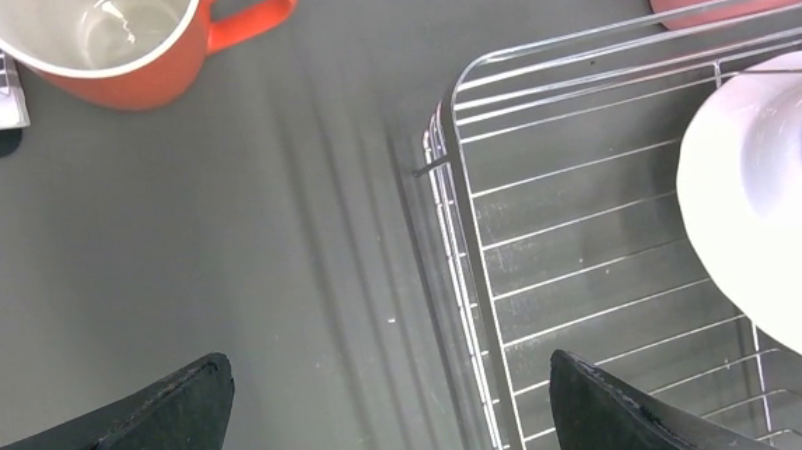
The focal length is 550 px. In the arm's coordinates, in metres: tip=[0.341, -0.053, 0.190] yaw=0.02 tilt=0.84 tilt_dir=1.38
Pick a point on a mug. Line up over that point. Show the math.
Mug: at (121, 32)
Where the gripper would land: (324, 313)
Error right in the picture: about -0.103 m
Error up in the picture: about 0.147 m
Picture right, in the arm's axes = (cos(yaw), sin(yaw)) = (cos(0.02), sin(0.02)) = (1.000, 0.020)
Picture up, in the arm's axes = (-sin(yaw), cos(yaw)) = (-0.020, 1.000)
Move = error right * picture right + error up * picture up = -0.103 * (1.000, 0.020) + 0.147 * (-0.020, 1.000) = (-0.106, 0.145) m
Goal = tip + move = (0.341, -0.053) + (-0.106, 0.145) = (0.235, 0.092) m
Length of the move = sqrt((-0.106)^2 + 0.145^2) = 0.180 m
Lined up already (within 0.02 m)? 0.180 >= 0.02, so no
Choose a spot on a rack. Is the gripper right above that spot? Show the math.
Rack: at (550, 232)
Where the gripper would land: (324, 313)
Error right in the picture: about 0.143 m
Error up in the picture: about 0.048 m
Picture right, in the arm's axes = (cos(yaw), sin(yaw)) = (cos(0.02), sin(0.02)) = (1.000, 0.020)
Picture up, in the arm's axes = (-sin(yaw), cos(yaw)) = (-0.020, 1.000)
Move = error right * picture right + error up * picture up = 0.143 * (1.000, 0.020) + 0.048 * (-0.020, 1.000) = (0.142, 0.051) m
Goal = tip + move = (0.341, -0.053) + (0.142, 0.051) = (0.483, -0.002) m
Length of the move = sqrt(0.142^2 + 0.051^2) = 0.151 m
Lined up (within 0.02 m)? 0.151 >= 0.02, so no
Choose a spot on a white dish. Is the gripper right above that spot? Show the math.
White dish: at (752, 155)
Where the gripper would land: (324, 313)
Error right in the picture: about 0.223 m
Error up in the picture: about 0.086 m
Picture right, in the arm's axes = (cos(yaw), sin(yaw)) = (cos(0.02), sin(0.02)) = (1.000, 0.020)
Picture up, in the arm's axes = (-sin(yaw), cos(yaw)) = (-0.020, 1.000)
Move = error right * picture right + error up * picture up = 0.223 * (1.000, 0.020) + 0.086 * (-0.020, 1.000) = (0.221, 0.090) m
Goal = tip + move = (0.341, -0.053) + (0.221, 0.090) = (0.562, 0.037) m
Length of the move = sqrt(0.221^2 + 0.090^2) = 0.239 m
Lined up (within 0.02 m)? 0.239 >= 0.02, so no
